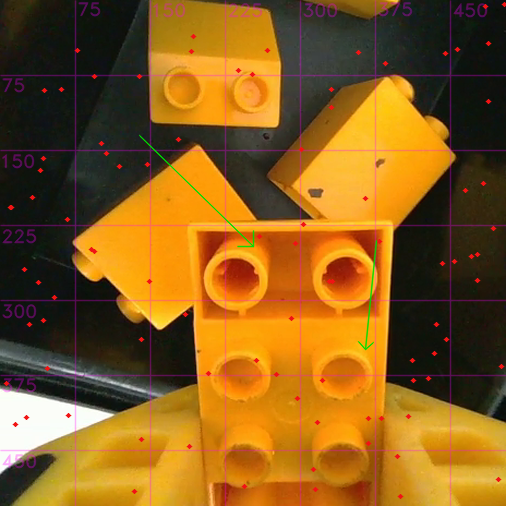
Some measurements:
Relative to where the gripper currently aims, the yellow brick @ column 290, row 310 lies 0.0 inches to the left and 1.3 inches up.
